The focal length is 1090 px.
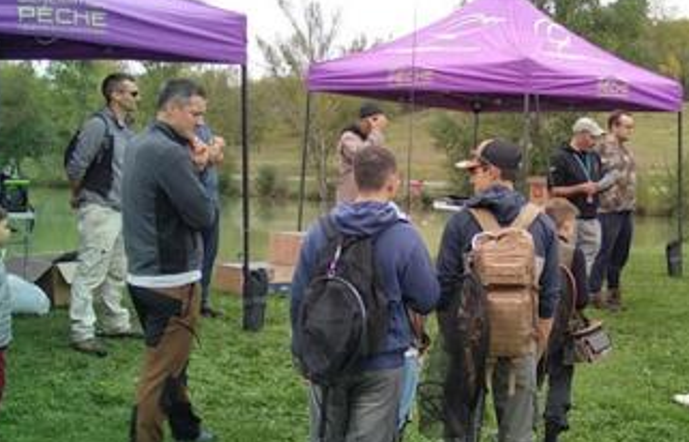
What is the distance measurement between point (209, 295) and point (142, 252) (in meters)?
4.88

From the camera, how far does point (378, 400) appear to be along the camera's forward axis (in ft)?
12.9

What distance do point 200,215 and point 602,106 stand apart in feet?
24.5

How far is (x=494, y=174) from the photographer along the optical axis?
402 centimetres

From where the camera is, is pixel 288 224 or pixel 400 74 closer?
pixel 400 74

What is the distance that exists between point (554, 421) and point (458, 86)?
491 centimetres

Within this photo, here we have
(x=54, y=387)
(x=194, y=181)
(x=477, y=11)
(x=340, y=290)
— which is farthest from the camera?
(x=477, y=11)

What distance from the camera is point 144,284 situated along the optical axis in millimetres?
4817

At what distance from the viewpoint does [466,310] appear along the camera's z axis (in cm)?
389

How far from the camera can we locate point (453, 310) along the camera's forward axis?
3987 millimetres

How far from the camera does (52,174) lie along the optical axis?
36.5 metres

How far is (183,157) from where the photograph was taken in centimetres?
480

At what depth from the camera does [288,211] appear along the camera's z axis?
3107 centimetres

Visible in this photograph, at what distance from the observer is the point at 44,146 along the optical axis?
32.7 m

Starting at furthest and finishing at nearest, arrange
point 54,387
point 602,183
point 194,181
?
point 602,183 → point 54,387 → point 194,181

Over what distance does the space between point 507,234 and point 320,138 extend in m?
24.2

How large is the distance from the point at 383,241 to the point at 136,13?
3.96 m

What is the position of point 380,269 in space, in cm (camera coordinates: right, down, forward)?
(13, 17, 382)

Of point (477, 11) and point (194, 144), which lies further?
point (477, 11)

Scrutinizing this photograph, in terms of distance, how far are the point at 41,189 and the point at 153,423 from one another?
31.8 meters

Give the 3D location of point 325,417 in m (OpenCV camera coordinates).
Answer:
(-0.06, 0.71, 4.01)

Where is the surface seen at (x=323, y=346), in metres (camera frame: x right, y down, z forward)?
(-0.07, 0.42, 3.75)
